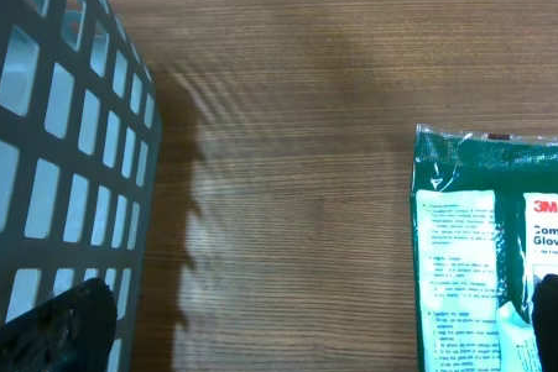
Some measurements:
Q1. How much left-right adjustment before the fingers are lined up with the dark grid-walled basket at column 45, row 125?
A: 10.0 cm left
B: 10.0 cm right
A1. A: 10.0 cm left

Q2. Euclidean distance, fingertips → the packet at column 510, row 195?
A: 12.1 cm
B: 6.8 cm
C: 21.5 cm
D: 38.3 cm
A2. C: 21.5 cm

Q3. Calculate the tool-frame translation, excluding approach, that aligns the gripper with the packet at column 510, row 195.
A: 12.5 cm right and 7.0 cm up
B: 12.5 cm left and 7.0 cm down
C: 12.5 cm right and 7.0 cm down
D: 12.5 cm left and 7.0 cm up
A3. C: 12.5 cm right and 7.0 cm down

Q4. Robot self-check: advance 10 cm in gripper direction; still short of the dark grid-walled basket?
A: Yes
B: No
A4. B: No

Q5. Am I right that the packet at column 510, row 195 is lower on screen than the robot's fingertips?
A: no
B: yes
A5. A: no

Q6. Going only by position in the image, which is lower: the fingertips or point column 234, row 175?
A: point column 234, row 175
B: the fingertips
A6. B: the fingertips

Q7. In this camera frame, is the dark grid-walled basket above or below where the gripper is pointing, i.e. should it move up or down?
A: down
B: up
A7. B: up

